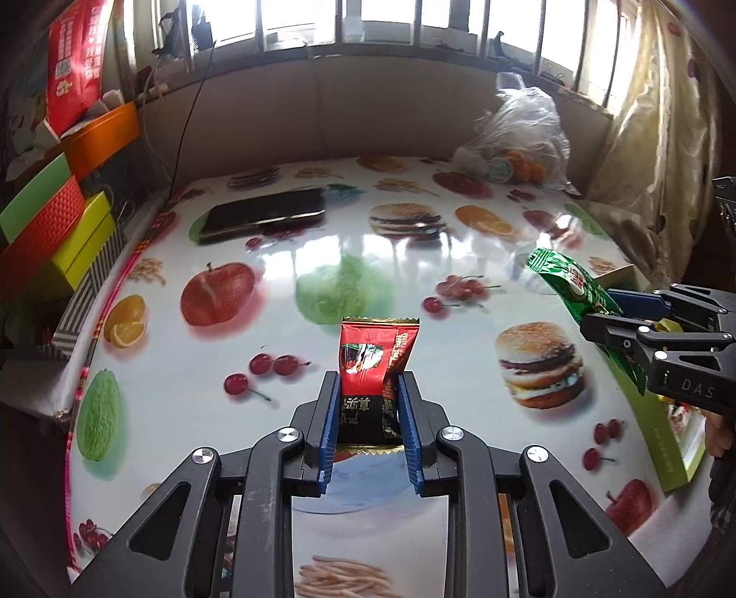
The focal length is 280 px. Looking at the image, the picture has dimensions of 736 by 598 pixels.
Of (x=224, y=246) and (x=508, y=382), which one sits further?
(x=224, y=246)

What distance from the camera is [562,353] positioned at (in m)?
0.21

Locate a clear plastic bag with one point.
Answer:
(524, 133)

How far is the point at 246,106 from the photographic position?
36.7cm

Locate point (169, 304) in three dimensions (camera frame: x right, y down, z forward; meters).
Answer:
(-0.199, -0.005, 0.236)

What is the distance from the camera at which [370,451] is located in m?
0.10

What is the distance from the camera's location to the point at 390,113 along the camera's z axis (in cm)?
42.6

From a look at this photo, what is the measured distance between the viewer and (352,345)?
4.99 inches

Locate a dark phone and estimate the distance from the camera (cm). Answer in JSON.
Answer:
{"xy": [264, 218], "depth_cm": 31.1}

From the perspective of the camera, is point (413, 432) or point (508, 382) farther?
point (508, 382)

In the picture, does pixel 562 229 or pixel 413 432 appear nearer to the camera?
pixel 413 432

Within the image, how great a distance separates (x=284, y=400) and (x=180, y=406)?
8.7cm

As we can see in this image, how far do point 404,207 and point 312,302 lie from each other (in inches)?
7.31

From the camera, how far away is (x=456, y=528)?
4.5 centimetres

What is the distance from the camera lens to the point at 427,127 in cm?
44.9

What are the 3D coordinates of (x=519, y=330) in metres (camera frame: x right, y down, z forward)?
(0.135, 0.019, 0.224)

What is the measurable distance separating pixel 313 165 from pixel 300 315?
0.32 metres

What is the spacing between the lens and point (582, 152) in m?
0.48

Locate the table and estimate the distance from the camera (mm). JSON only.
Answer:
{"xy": [276, 257], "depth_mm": 278}

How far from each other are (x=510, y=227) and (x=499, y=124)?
0.19 metres
